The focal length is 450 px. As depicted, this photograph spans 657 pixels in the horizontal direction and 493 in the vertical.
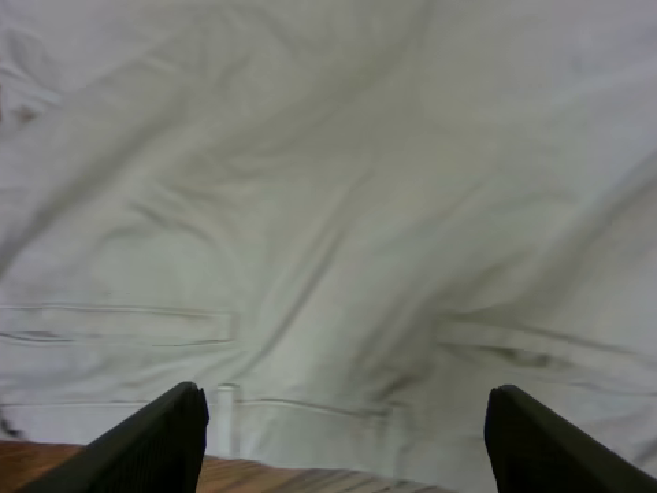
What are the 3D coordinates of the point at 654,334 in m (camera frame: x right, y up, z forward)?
(0.205, -0.055, 0.269)

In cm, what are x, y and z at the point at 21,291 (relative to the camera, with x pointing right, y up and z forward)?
(-21.3, -3.1, 31.4)

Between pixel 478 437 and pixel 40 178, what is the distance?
0.346 m

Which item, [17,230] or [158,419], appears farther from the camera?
[17,230]

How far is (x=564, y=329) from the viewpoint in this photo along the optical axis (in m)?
0.276

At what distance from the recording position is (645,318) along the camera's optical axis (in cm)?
27.1

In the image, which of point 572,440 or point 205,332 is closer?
point 572,440

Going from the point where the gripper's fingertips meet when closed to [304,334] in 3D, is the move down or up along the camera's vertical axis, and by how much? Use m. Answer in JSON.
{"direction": "down", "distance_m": 0.023}

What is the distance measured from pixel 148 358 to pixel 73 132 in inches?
6.62

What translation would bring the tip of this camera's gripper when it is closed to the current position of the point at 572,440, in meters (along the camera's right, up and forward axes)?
(0.034, 0.005, -0.029)

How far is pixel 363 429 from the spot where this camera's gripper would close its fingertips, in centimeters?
20.9

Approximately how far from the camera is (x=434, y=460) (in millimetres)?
279

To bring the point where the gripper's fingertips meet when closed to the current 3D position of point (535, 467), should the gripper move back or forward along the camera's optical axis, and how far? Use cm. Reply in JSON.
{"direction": "back", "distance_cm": 2.3}

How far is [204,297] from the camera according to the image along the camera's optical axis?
30.2cm

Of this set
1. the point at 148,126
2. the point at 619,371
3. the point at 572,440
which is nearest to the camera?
the point at 572,440

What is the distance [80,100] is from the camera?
321 millimetres

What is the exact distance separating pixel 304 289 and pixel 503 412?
0.215m

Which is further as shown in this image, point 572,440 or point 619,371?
point 619,371

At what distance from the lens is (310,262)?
0.972 ft

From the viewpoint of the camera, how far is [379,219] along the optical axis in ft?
0.962

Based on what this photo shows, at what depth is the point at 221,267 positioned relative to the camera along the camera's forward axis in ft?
0.991

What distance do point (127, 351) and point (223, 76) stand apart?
200mm

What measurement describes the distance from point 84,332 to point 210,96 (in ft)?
0.602

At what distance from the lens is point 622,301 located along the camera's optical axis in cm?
27.3

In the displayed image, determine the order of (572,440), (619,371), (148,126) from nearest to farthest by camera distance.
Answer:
(572,440) < (619,371) < (148,126)

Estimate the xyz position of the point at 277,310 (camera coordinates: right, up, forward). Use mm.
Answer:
(-34, -42, 296)

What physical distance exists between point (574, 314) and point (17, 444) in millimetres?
380
